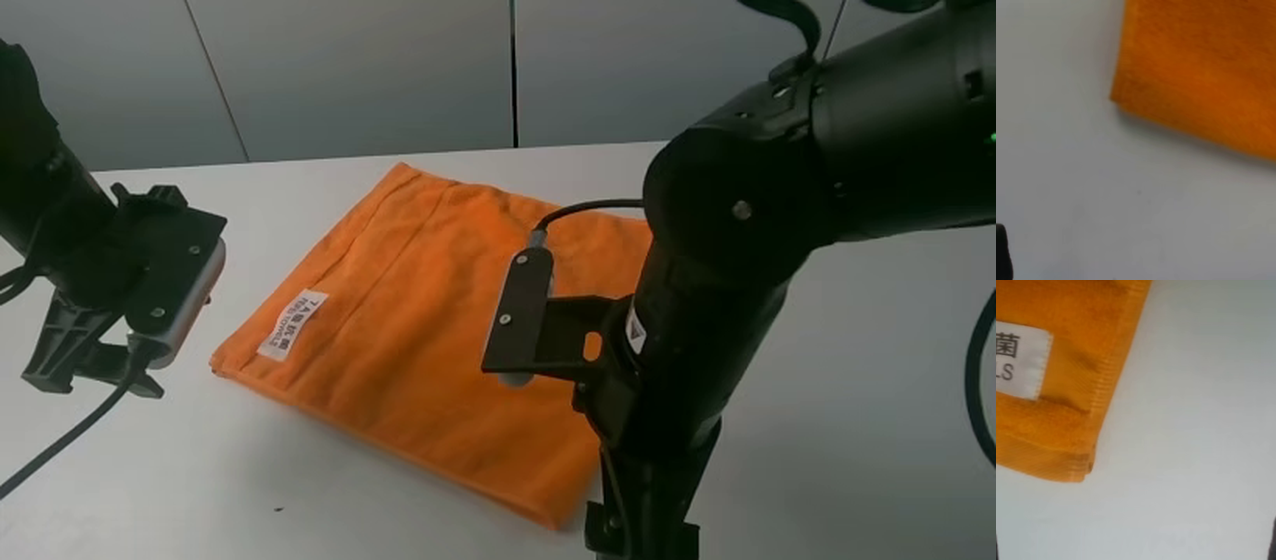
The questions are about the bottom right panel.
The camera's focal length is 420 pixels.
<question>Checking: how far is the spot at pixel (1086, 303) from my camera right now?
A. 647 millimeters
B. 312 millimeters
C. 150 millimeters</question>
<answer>C.</answer>
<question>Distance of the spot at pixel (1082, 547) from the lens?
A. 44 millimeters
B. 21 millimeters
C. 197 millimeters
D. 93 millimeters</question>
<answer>C.</answer>
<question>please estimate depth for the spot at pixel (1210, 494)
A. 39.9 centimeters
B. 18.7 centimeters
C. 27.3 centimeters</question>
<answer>B.</answer>
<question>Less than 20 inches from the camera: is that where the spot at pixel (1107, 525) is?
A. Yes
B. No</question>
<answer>A.</answer>
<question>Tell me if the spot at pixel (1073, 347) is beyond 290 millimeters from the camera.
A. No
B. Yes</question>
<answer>A.</answer>
